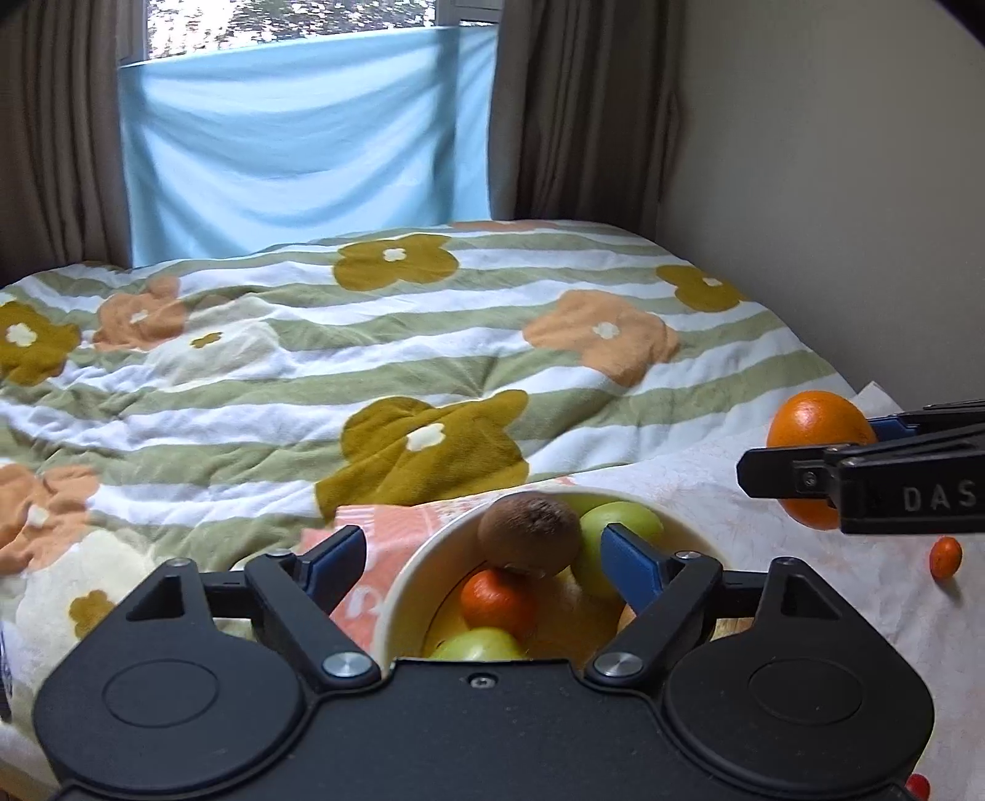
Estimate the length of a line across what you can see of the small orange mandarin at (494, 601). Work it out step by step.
True size ≈ 3.8 cm
Opposite edges: (459, 593), (536, 611)
Apparent size = √((536 − 459)² + (611 − 593)²) = 79 px
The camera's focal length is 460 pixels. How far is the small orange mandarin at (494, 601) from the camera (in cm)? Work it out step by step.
Depth = focal length × true size ÷ apparent size = 460 × 3.8 ÷ 79 = 22.1 cm
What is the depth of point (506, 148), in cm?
119.9
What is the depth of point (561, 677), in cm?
6.1
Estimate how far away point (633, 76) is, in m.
1.06
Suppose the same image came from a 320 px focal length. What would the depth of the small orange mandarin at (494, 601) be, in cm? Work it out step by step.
Depth = focal length × true size ÷ apparent size = 320 × 3.8 ÷ 79 = 15.4 cm
